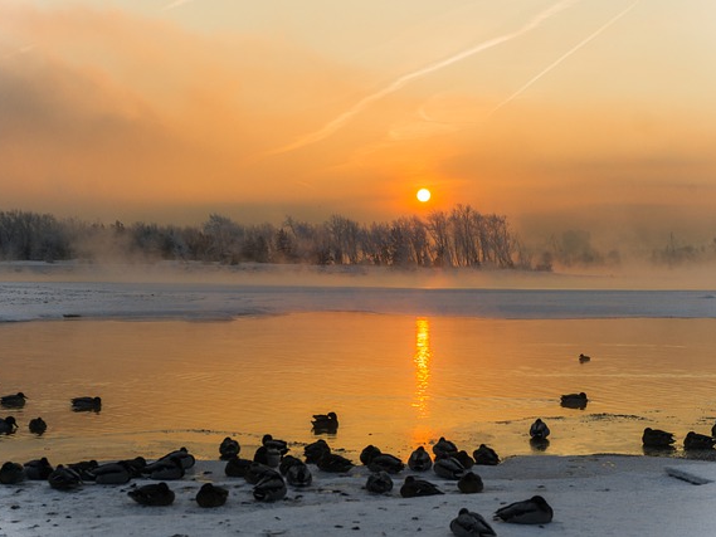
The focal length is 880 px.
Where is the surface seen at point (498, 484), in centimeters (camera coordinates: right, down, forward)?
(159, 245, 992)

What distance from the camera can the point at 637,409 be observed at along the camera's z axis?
15.0m

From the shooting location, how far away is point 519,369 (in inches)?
793

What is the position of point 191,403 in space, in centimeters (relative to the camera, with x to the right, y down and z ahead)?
(-290, 235, 1535)

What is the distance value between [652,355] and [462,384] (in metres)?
7.91

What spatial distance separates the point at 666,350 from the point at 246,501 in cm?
1815

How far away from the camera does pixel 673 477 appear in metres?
10.1

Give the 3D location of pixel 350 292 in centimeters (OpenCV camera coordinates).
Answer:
(-52, 165, 6063)

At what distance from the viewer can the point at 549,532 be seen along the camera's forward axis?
25.6 feet

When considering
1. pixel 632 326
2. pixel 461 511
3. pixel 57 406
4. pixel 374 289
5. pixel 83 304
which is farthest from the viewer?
pixel 374 289

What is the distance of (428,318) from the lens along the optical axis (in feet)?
123

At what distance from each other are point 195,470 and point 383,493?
8.03 ft

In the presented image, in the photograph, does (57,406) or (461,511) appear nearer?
(461,511)

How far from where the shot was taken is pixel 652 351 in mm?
24015

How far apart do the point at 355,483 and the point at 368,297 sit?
44.9 metres

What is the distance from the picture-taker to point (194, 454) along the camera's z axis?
11509 millimetres

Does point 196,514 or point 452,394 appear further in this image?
point 452,394

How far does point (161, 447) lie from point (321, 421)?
242cm

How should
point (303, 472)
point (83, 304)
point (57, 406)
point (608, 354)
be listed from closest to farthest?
point (303, 472) < point (57, 406) < point (608, 354) < point (83, 304)

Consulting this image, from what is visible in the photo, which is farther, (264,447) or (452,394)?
(452,394)

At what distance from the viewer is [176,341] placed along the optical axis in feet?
86.9

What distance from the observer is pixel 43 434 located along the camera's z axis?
42.1 feet

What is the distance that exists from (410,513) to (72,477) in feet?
12.2
